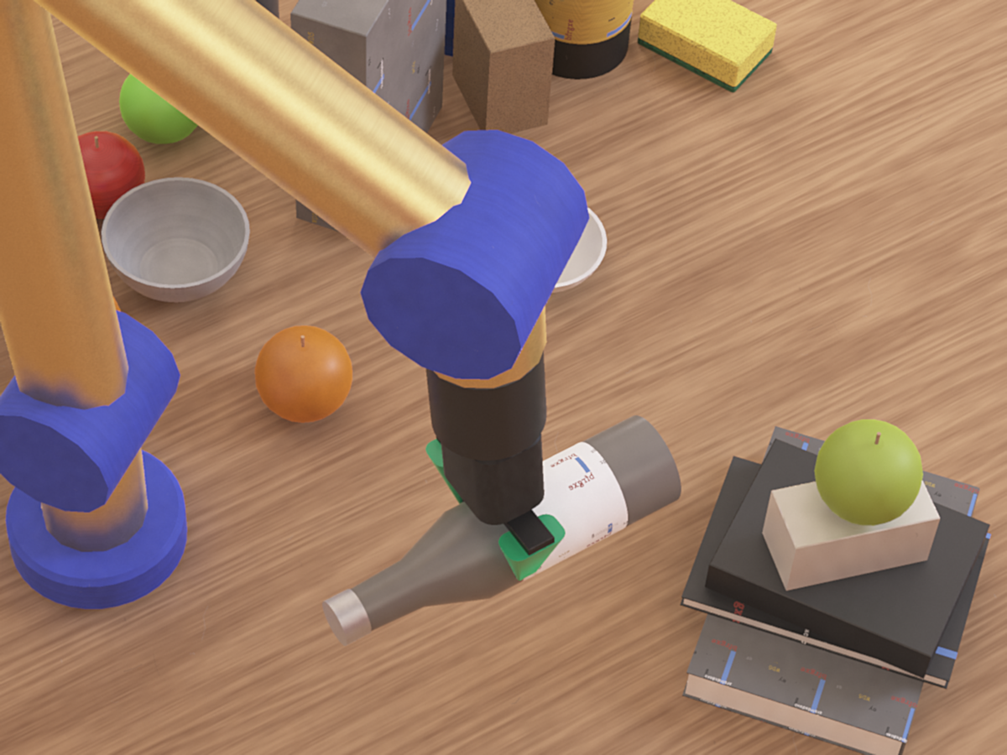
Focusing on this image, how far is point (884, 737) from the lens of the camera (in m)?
1.670

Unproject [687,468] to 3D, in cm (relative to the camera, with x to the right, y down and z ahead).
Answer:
(13.2, 6.5, 182.8)

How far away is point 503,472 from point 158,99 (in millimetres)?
608

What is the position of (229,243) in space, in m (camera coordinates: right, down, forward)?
(-0.205, -0.100, 1.918)

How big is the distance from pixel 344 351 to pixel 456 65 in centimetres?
33.0

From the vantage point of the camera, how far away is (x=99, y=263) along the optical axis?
1537 mm

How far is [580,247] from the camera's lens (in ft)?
6.370

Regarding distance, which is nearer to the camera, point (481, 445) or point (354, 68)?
point (481, 445)

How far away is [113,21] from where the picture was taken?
1.302m

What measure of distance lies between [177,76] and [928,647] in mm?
654

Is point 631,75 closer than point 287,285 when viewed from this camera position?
No

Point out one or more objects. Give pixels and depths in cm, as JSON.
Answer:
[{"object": "box", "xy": [503, 63], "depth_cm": 195.6}, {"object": "sponge", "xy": [708, 38], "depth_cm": 205.3}]

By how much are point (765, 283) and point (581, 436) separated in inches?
8.16

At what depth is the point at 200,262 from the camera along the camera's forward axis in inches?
75.63

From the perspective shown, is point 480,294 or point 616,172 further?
point 616,172

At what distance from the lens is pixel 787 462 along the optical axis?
1.750m

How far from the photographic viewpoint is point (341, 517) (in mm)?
1788

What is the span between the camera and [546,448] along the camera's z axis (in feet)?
6.015
